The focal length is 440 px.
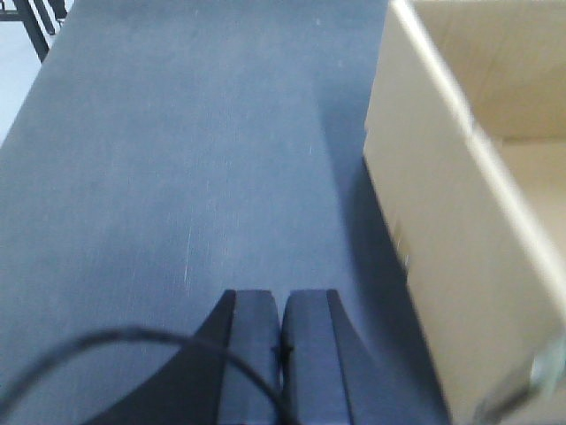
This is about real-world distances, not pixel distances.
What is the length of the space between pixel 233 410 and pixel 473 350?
0.874ft

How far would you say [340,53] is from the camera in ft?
2.221

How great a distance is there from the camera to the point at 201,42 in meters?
0.692

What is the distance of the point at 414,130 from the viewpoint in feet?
1.149

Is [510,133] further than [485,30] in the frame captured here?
Yes

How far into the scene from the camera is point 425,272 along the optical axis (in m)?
0.359

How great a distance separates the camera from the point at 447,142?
0.293 m

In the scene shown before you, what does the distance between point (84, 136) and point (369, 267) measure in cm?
38.0

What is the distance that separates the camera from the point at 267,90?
614mm

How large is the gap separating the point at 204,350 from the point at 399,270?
0.376m

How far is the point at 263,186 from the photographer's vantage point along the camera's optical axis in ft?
1.635

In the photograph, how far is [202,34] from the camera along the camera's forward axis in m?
0.705

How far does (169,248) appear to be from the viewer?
0.443m

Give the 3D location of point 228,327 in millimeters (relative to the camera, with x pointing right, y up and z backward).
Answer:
(-9, -28, -93)

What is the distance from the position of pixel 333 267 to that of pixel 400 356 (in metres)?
0.099

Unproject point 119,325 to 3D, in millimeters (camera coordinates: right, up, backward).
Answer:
(-136, -118, -391)

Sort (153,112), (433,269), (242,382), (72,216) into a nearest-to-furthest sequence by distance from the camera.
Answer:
(242,382) → (433,269) → (72,216) → (153,112)

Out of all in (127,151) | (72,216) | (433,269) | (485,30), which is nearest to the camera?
(433,269)

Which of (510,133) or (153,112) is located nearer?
(510,133)

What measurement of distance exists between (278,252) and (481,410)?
21.8 cm

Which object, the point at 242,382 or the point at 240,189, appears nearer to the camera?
the point at 242,382

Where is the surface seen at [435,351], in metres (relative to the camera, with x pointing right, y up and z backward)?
(0.134, -0.130, -0.360)

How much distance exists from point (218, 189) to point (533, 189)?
354 millimetres
